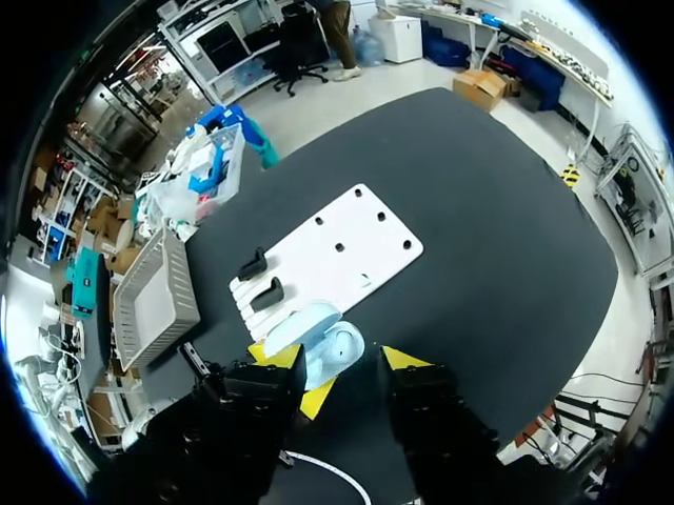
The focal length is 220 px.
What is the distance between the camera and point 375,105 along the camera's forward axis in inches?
59.11

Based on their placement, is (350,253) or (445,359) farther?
(350,253)

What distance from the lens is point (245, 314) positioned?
13.51 inches

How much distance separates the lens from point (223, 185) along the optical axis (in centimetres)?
63.3

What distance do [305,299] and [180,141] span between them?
3590 mm

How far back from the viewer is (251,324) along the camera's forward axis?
1.101ft

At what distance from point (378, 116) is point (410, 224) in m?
0.296

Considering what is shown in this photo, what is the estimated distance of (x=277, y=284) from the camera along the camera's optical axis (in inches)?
12.13

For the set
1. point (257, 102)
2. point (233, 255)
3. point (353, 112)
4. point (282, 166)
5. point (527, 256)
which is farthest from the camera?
point (257, 102)

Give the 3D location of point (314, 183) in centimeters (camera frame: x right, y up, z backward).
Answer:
(-5.2, 15.3, -40.0)

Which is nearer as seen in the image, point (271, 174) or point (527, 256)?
point (527, 256)

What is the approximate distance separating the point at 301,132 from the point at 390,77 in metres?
1.157

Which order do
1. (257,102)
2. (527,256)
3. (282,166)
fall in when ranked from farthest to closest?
1. (257,102)
2. (282,166)
3. (527,256)

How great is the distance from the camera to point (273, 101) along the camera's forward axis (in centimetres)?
191.9

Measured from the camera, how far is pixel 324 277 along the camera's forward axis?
0.331m

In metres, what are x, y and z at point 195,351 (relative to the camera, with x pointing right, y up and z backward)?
(-0.118, -0.071, -0.141)

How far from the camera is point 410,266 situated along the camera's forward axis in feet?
1.034

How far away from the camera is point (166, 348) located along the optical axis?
37.9 centimetres

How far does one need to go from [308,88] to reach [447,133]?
2273 millimetres

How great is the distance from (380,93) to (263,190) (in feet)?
6.127

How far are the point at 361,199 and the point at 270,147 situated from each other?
1.186 m

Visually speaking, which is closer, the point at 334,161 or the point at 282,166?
the point at 334,161

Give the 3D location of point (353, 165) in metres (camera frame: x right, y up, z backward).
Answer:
(0.022, 0.187, -0.393)
